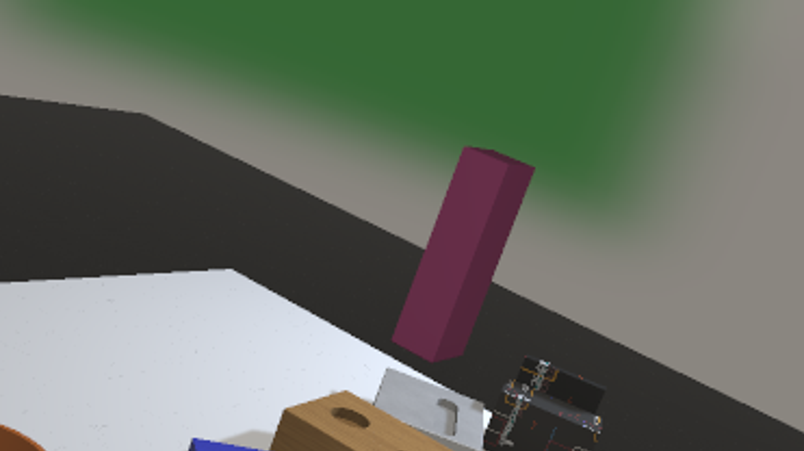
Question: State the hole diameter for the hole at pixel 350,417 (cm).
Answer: 3.3

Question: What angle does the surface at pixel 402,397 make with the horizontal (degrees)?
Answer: 0

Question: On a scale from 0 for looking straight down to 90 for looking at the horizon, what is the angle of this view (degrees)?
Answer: 79

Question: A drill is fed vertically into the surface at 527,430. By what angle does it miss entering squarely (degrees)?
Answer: 90

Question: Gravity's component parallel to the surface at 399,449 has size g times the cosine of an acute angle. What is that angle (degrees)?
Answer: 83

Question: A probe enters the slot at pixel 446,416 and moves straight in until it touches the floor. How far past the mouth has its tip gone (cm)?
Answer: 0.8

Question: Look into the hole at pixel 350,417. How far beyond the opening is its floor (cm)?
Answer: 0.9

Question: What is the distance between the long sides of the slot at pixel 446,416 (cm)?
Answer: 2.0

